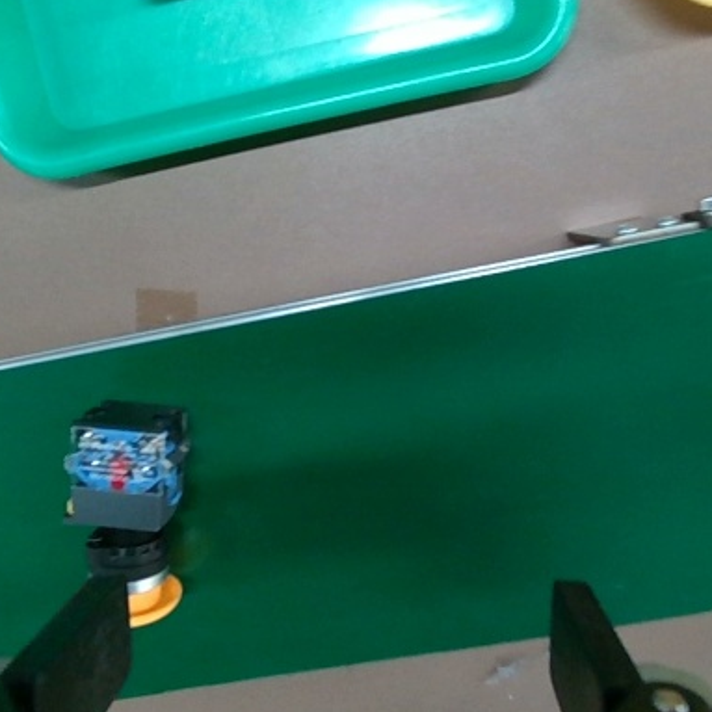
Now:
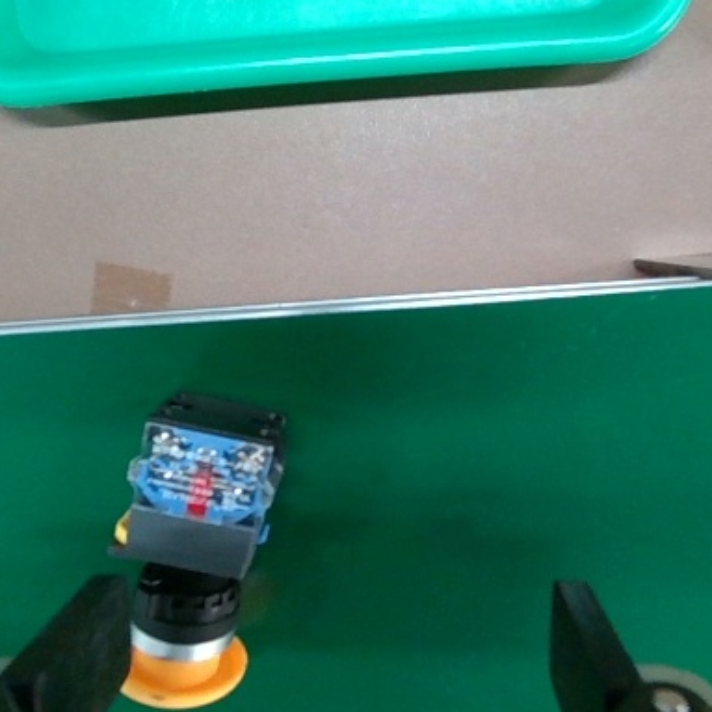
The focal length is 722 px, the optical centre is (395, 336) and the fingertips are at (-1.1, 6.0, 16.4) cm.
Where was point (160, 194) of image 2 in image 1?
[178, 229]
